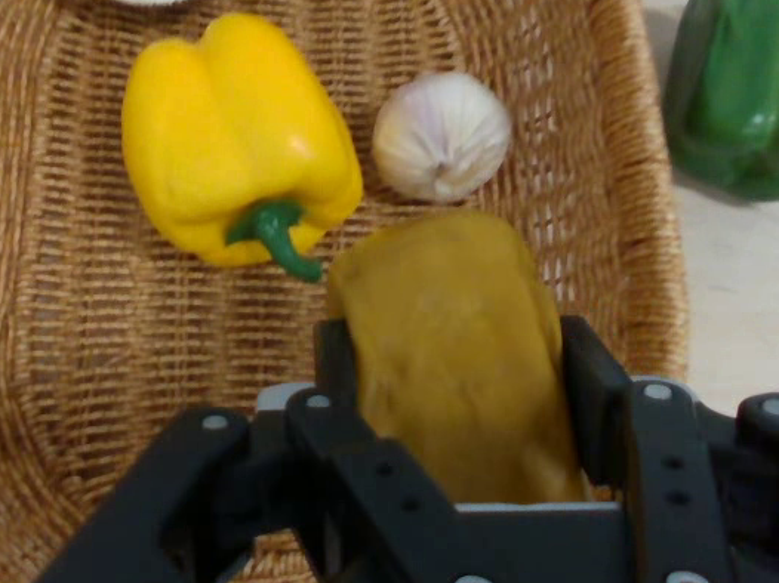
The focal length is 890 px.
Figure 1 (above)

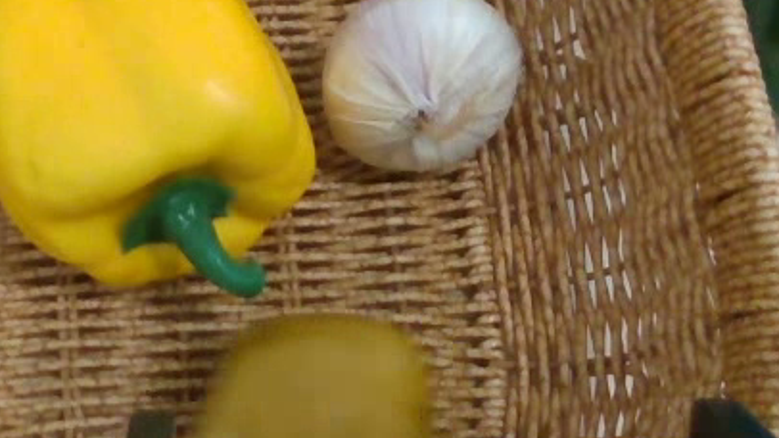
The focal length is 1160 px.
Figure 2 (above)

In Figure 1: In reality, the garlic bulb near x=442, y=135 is 48 mm wide.
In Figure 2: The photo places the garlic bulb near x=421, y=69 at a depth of 279 mm.
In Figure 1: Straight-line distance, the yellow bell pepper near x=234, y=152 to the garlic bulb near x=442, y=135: 76 mm.
